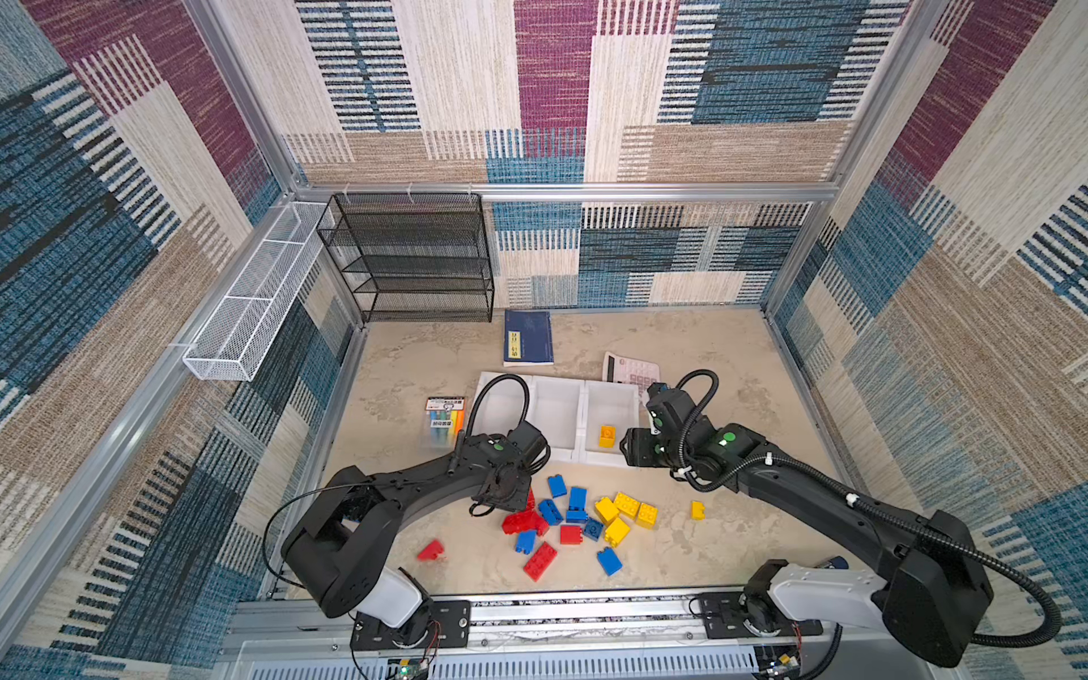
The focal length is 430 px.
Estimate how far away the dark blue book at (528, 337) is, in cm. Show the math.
Real span ≈ 12.7 cm
Endpoints: (504, 337), (552, 337)
Apparent span = 552 - 504 = 48 px
Depth = focal length × real span / apparent span = 430 × 12.7 / 48 = 113.8 cm
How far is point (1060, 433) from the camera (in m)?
0.56
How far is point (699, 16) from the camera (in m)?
0.72
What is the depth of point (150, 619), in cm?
61.0
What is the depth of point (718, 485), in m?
0.56
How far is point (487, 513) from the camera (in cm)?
73.8
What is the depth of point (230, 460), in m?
0.77
